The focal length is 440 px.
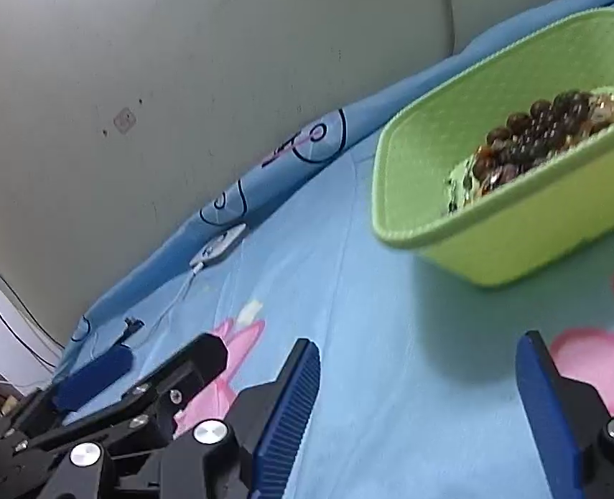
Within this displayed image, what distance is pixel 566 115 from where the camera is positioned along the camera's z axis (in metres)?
0.19

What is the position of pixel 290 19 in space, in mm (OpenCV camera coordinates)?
(-28, -239, 421)

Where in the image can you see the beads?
(528, 149)

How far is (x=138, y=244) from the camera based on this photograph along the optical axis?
0.64 meters

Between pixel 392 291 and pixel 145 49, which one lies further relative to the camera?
pixel 145 49

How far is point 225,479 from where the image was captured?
0.246ft

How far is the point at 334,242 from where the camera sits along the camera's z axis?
336 millimetres

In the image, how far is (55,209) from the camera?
0.63 meters

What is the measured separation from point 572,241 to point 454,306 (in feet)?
0.20

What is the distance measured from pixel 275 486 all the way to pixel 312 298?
0.685ft

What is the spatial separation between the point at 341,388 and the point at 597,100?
0.658 ft

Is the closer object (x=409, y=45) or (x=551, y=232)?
(x=551, y=232)

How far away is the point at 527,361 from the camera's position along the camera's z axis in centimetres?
10.2

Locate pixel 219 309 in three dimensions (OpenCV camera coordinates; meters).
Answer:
(-0.082, 0.054, 0.400)

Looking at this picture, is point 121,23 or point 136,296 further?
point 136,296

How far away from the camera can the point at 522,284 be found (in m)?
0.17

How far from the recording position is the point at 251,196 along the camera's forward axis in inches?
20.18

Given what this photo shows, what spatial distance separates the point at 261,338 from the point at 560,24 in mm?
295
